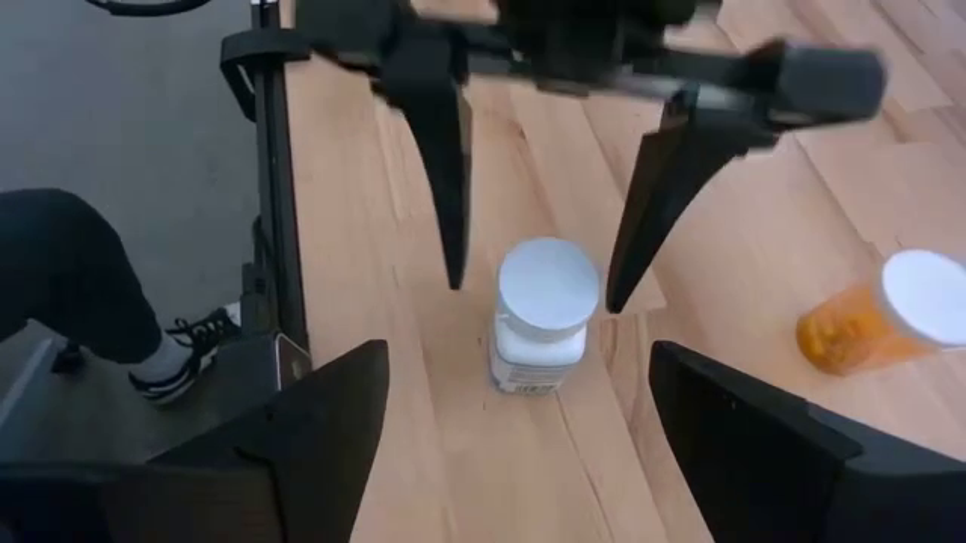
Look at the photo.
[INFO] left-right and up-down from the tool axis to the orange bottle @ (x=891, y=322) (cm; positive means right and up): [16, -4]
